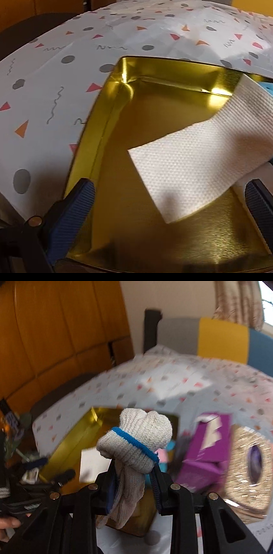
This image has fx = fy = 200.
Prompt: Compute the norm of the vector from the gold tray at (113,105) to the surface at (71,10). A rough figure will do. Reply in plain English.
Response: Taking depth into account, the gold tray at (113,105) and the surface at (71,10) are 106 cm apart.

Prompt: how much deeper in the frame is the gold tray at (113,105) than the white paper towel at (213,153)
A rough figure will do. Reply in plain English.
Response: Seen from the camera, the gold tray at (113,105) lies further off than the white paper towel at (213,153) by about 6 cm.

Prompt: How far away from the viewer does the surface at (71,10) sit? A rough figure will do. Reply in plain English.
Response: Judging by eye, the surface at (71,10) is 97 cm from the camera.

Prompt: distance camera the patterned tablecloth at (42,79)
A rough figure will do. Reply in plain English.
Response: From the lens, the patterned tablecloth at (42,79) is about 34 cm away.

